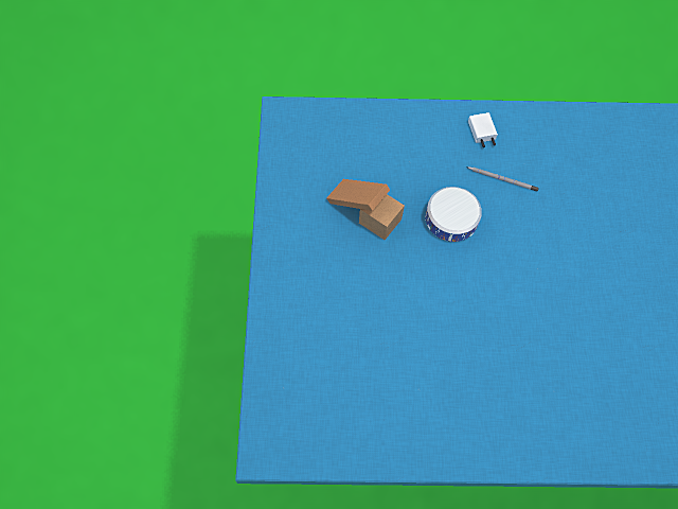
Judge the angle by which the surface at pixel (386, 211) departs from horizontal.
about 0 degrees
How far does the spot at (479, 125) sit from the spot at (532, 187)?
about 13.9 centimetres
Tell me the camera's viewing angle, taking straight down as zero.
about 26 degrees
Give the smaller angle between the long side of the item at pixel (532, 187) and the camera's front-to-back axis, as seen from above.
about 72 degrees
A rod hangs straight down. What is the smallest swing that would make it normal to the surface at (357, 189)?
about 38 degrees
